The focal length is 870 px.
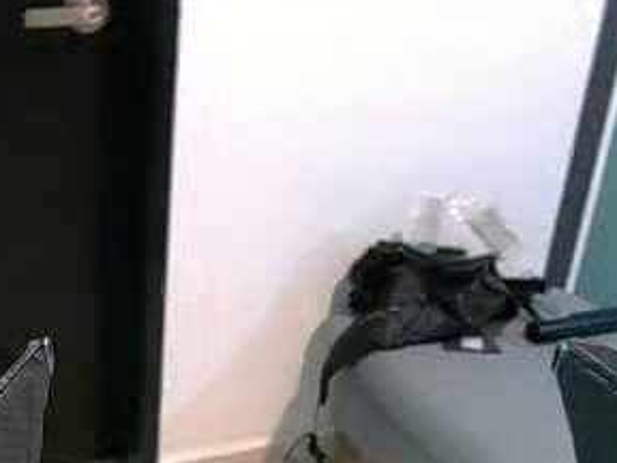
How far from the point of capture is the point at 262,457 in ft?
4.93

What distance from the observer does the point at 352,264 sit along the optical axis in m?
1.45

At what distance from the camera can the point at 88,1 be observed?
1.19 meters

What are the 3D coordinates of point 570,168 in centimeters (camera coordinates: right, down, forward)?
(46.6, -11.3, 160.5)

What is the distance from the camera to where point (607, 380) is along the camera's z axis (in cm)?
9.9

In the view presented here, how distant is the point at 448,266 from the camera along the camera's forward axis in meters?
1.37

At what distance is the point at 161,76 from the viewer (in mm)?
1178

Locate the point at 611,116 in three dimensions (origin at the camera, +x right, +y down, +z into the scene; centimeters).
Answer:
(53.5, -20.4, 160.1)

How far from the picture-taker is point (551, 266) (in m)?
1.68

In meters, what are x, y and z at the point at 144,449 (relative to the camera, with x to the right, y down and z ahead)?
(-0.265, 0.350, 1.375)

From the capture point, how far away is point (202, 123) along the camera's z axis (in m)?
1.24

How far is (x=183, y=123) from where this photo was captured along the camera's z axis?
122.8 cm
